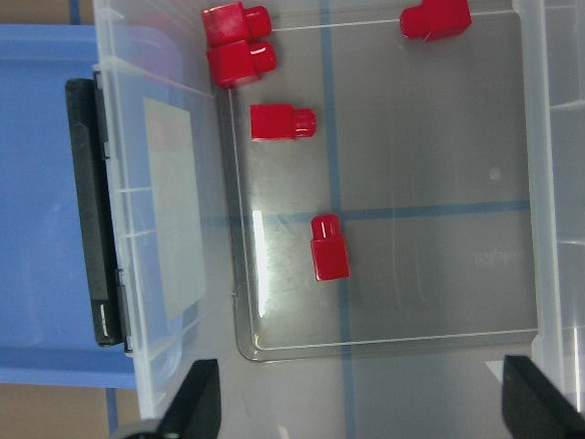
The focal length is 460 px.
Operator: Am I, at my fingertips, closer than 25 cm to the red block at (443, 15)?
Robot: no
